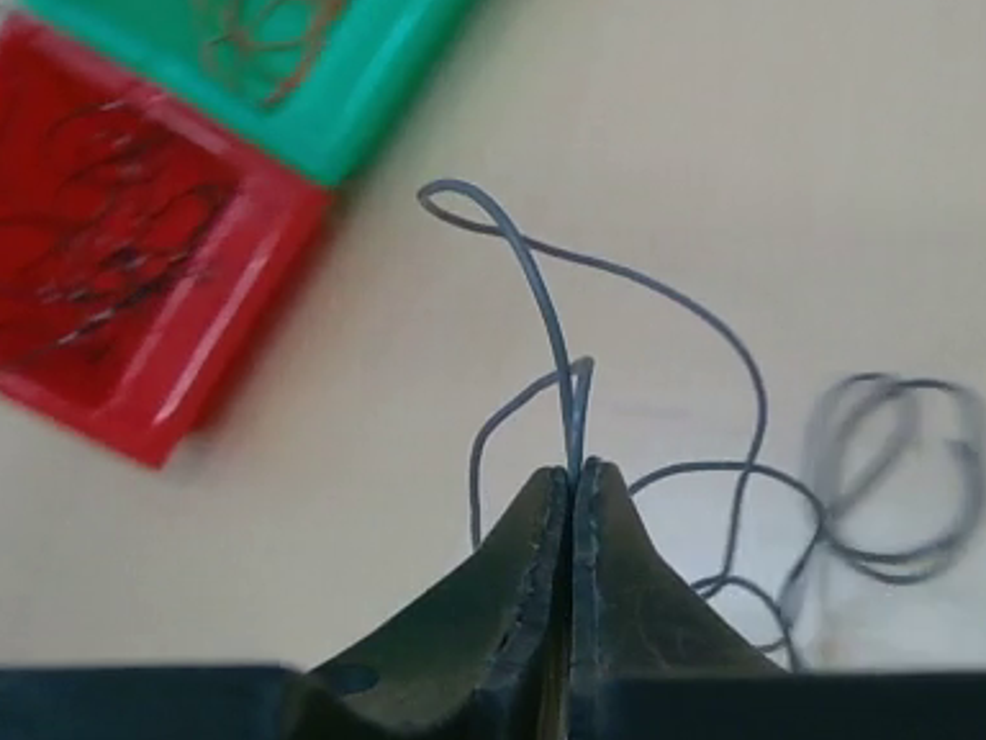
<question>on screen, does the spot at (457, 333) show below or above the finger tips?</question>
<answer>above</answer>
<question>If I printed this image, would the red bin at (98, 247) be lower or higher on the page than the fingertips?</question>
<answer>higher</answer>
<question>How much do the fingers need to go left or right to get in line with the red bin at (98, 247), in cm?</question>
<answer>22.5cm left</answer>
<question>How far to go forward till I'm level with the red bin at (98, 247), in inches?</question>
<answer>9.8in</answer>
